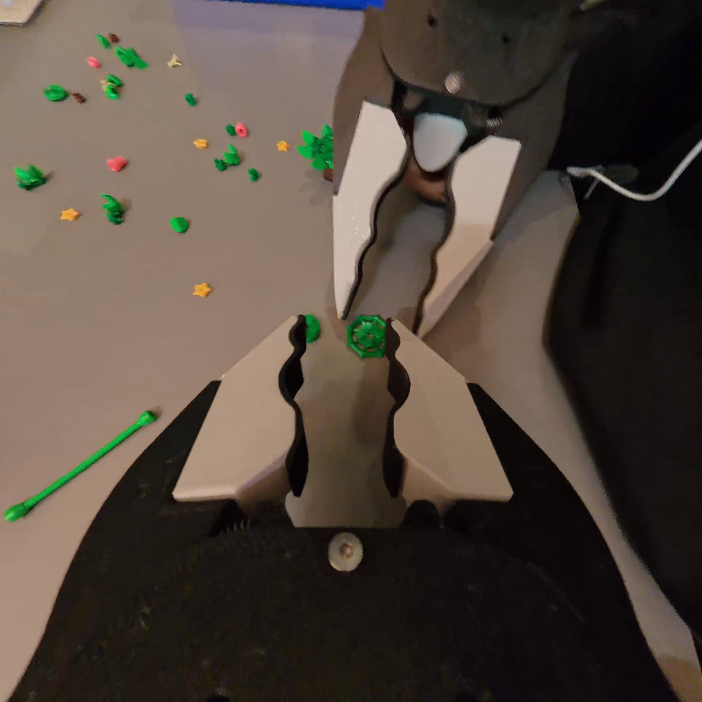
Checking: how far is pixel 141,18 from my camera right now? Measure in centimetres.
30.9 cm

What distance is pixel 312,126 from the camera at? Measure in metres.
0.256 m

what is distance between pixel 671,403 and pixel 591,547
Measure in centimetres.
12.4 cm

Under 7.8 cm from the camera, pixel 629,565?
no

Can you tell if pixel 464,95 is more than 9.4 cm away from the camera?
yes

